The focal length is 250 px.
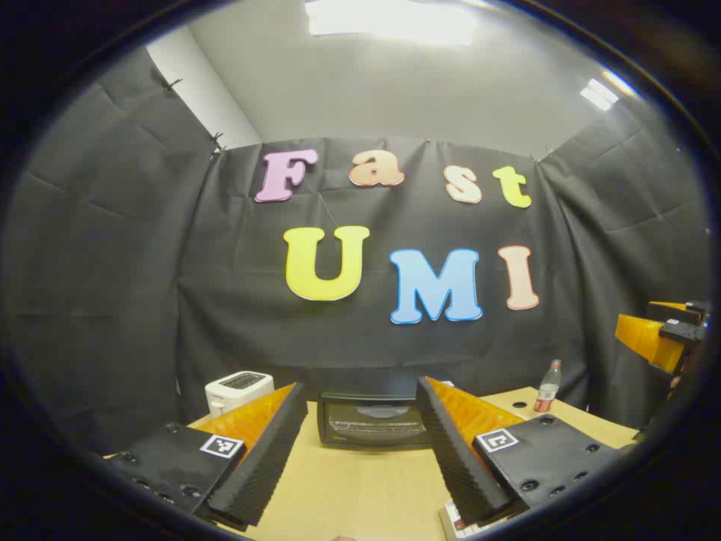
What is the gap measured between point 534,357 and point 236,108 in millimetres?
3280

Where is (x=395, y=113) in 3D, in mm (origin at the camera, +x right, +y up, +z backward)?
(354, 1739, -1859)

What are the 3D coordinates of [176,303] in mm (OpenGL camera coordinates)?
(-796, -155, -806)

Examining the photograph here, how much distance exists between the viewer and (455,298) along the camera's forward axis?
90.6cm

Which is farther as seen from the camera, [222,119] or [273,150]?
[222,119]

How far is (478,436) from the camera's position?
2.55 inches

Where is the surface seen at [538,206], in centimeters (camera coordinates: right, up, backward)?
(98.5, 41.0, -101.7)

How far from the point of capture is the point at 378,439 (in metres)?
0.46

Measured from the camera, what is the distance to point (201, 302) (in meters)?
0.86

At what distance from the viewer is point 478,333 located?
86.2cm

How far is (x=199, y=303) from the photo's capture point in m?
0.85

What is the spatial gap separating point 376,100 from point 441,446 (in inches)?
100.09

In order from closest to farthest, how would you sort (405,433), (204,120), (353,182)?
1. (405,433)
2. (353,182)
3. (204,120)

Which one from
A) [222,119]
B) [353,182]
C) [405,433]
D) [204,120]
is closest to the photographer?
[405,433]

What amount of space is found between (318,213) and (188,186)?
715 mm

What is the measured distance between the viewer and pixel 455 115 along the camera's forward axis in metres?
1.70

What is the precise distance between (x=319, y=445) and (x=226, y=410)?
0.906 feet

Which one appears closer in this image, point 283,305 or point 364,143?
point 283,305

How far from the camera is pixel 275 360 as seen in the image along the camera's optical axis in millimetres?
851

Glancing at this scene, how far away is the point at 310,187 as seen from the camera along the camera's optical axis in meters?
1.05

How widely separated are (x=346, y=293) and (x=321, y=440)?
0.60 meters

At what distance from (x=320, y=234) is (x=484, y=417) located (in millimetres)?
946

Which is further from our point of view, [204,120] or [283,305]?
[204,120]
